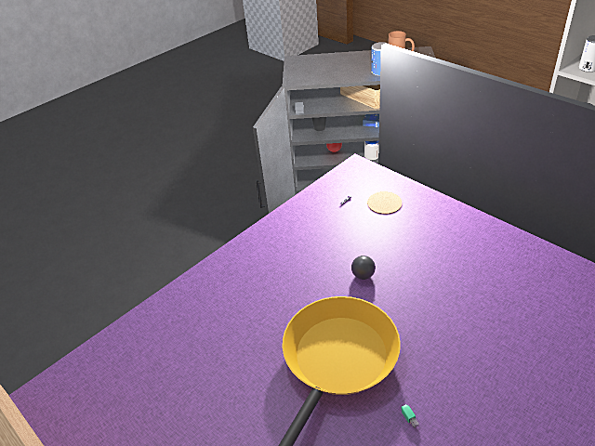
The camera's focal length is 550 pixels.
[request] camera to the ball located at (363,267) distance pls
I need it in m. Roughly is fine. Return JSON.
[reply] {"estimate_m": 1.3}
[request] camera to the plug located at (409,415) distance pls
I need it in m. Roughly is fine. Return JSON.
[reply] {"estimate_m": 1.0}
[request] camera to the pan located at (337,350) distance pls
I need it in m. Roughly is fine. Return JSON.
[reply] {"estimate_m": 1.2}
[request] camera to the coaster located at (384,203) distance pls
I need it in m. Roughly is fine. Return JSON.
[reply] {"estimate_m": 1.5}
